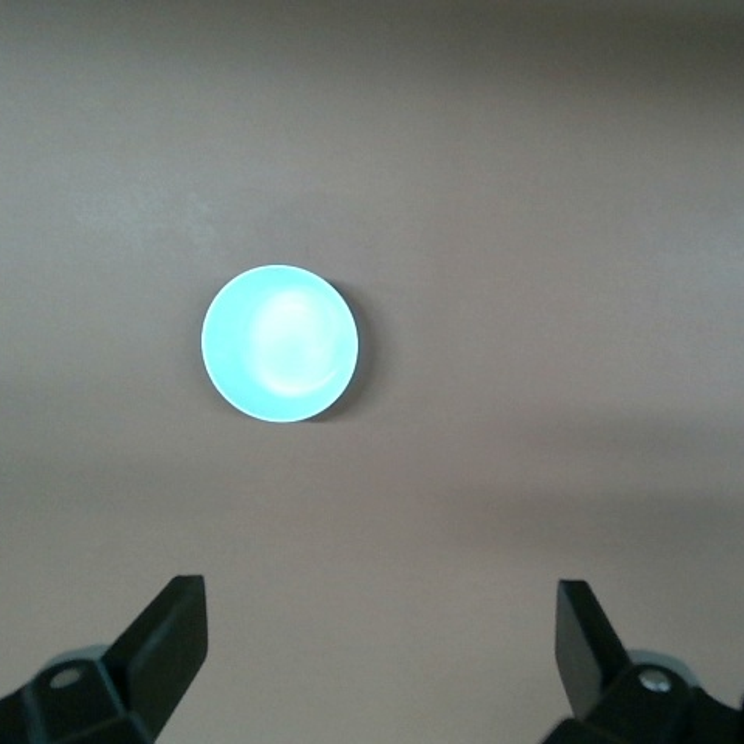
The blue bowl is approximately 4.8 in in width.
